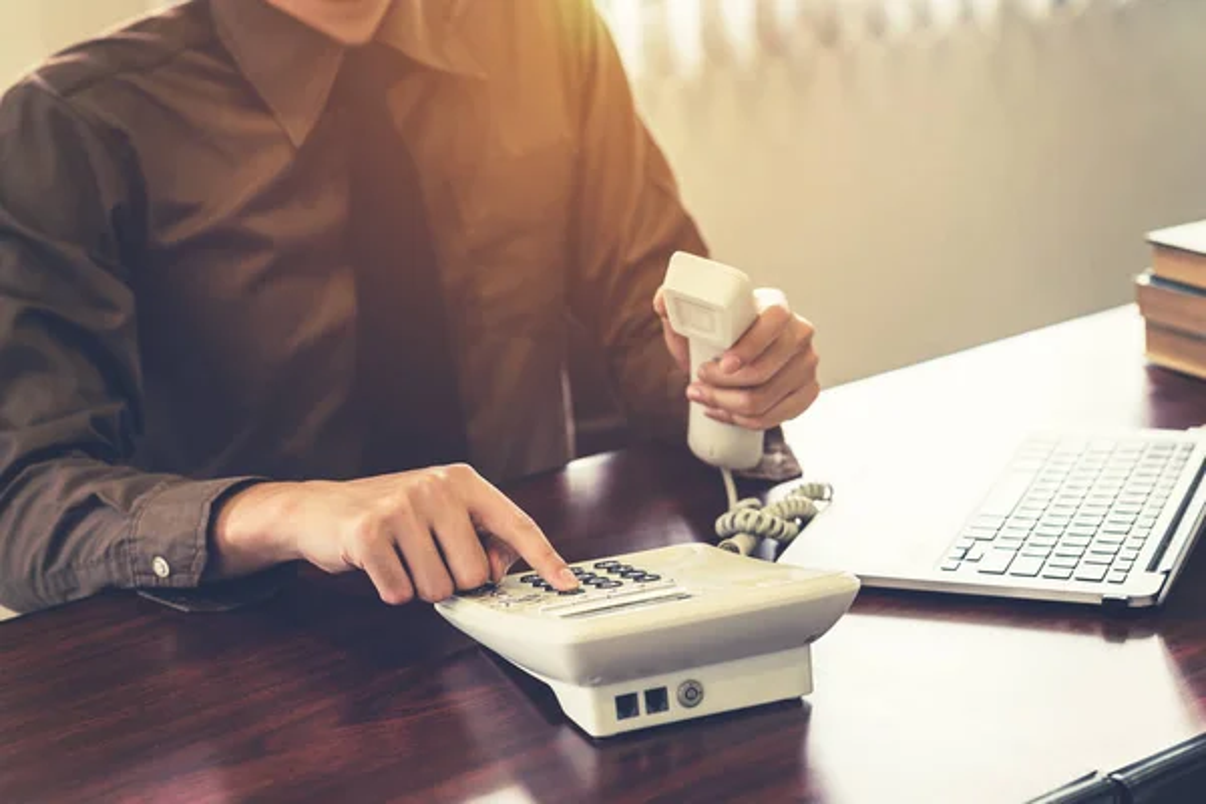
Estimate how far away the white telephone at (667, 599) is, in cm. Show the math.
Edges: (783, 295), (527, 673)
True size across the view ≈ 24.1 cm
Size in the image = √((783 - 527)² + (673 - 295)²) = 457 px
Focal length ≈ 1430 px
Depth = focal length · true size / size in the image = 1430 · 24.1 / 457 = 75.4 cm
